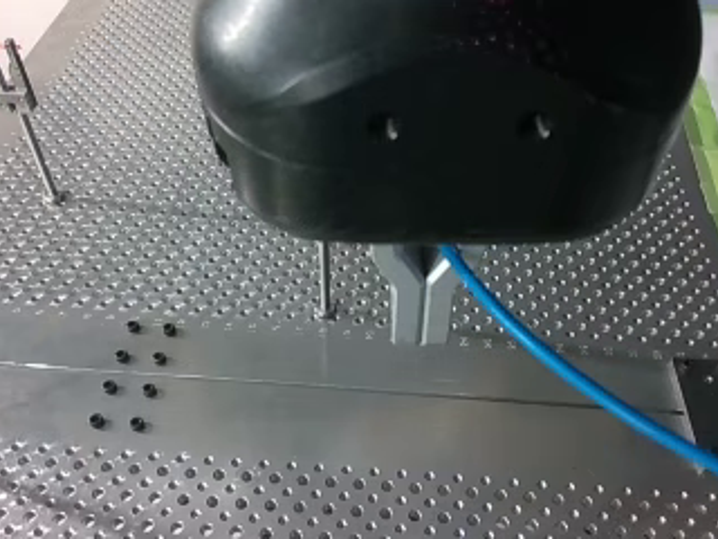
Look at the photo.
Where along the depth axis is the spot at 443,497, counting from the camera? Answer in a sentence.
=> The spot at 443,497 lies at roughly 47.7 centimeters from the camera.
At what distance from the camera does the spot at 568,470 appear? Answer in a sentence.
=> Relative to the camera, the spot at 568,470 sits at a depth of 49.2 centimeters.
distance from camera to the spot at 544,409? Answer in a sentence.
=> The camera's distance to the spot at 544,409 comes out to 52.8 centimeters.
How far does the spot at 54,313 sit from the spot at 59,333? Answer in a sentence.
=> The estimated distance from the spot at 54,313 to the spot at 59,333 is 2.4 centimeters.
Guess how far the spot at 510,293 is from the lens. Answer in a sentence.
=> Relative to the camera, the spot at 510,293 sits at a depth of 61.0 centimeters.
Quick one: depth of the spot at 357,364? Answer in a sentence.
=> Along the camera's viewing axis, the spot at 357,364 is 55.4 centimeters out.
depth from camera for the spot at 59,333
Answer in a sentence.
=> The camera sees the spot at 59,333 at a depth of 57.0 centimeters.
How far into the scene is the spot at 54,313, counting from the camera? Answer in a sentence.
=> Relative to the camera, the spot at 54,313 sits at a depth of 58.5 centimeters.
